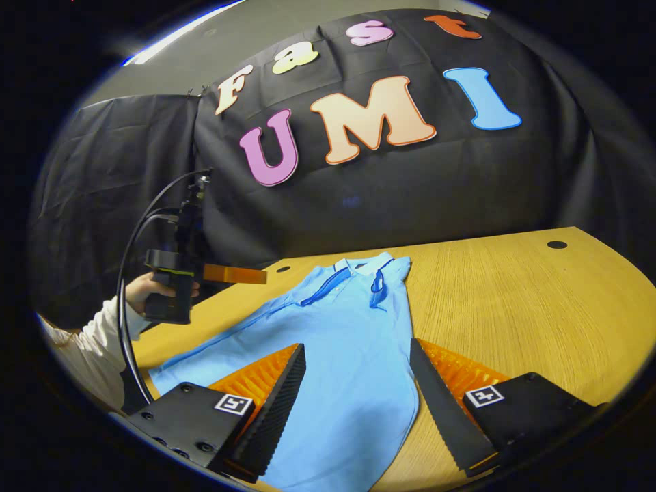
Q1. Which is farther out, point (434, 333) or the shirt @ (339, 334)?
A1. The shirt @ (339, 334) sits farther back.

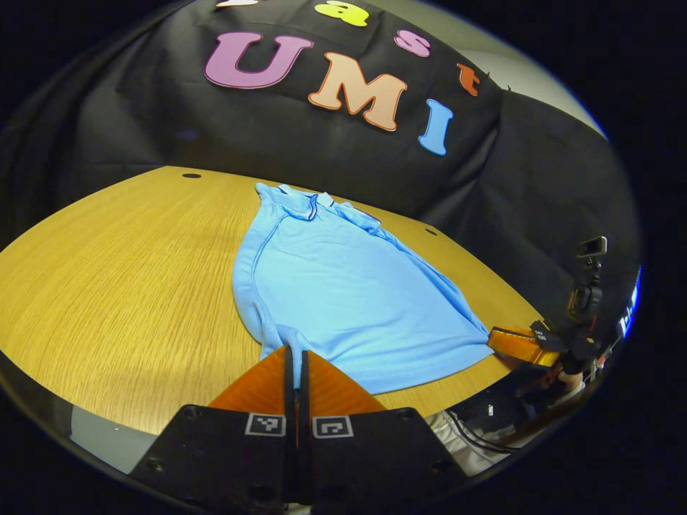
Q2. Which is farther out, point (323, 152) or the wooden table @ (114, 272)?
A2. Point (323, 152) sits farther back.

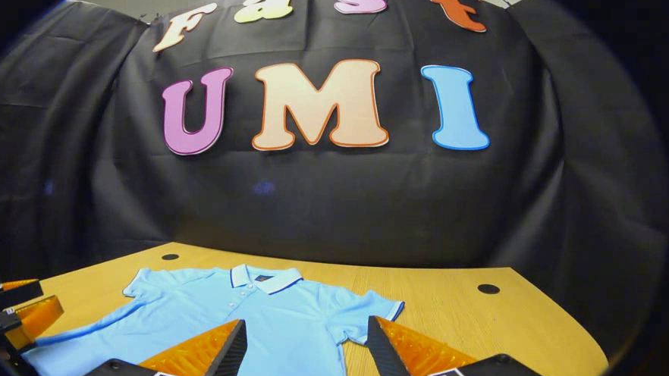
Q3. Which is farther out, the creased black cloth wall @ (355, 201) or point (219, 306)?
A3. The creased black cloth wall @ (355, 201) sits farther back.

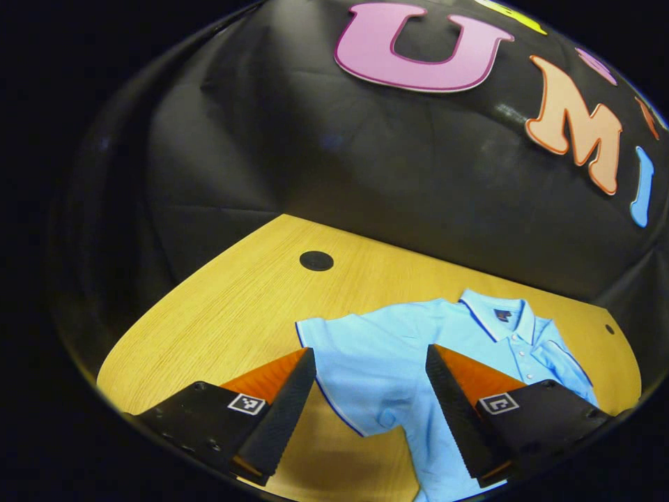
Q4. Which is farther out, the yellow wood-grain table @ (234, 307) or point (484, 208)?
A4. Point (484, 208) sits farther back.

